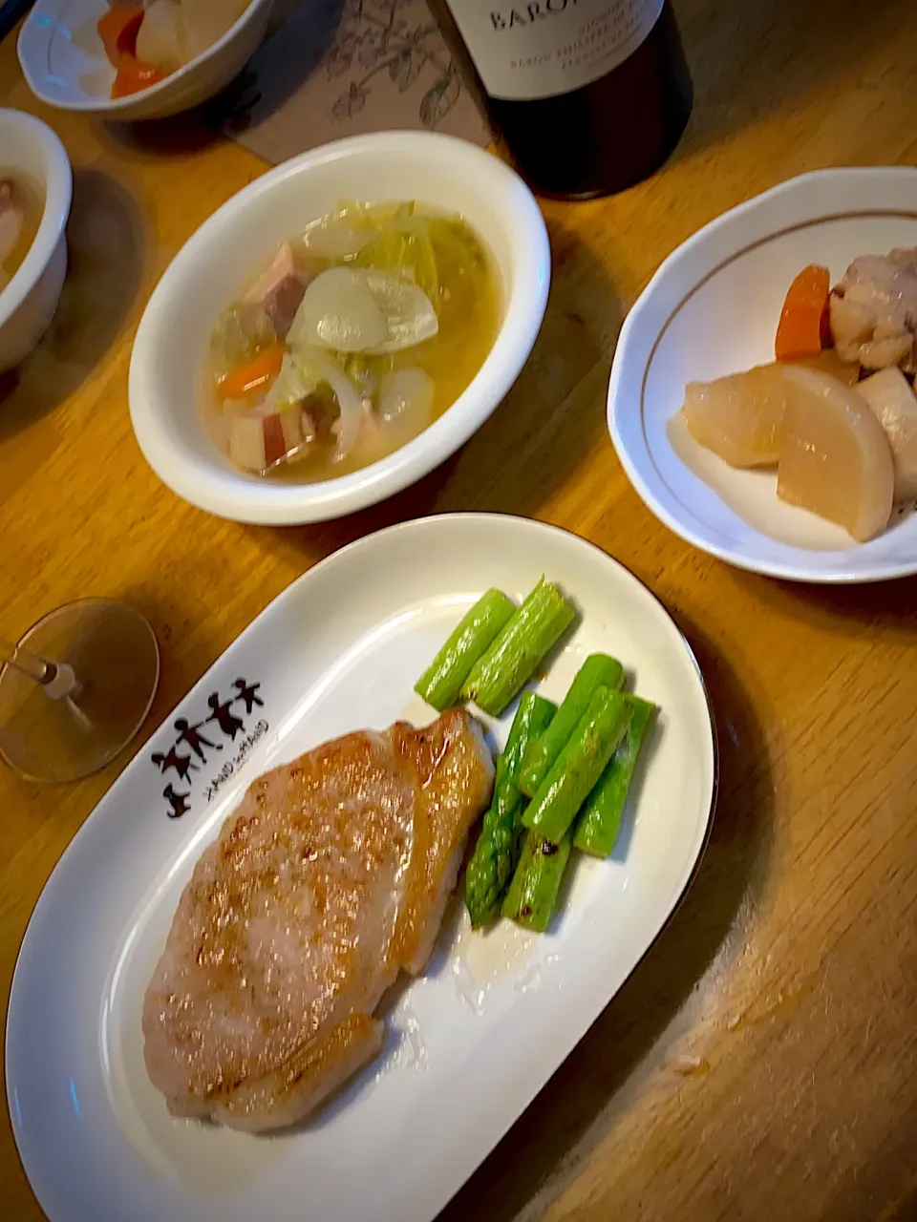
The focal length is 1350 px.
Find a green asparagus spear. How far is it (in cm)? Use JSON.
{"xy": [504, 816], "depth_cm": 40.2}
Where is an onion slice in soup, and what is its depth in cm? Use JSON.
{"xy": [363, 313], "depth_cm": 46.5}
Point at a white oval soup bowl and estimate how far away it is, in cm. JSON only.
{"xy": [254, 249], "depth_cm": 48.8}
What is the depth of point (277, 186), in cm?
48.6
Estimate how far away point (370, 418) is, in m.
0.46
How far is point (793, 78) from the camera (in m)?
0.46
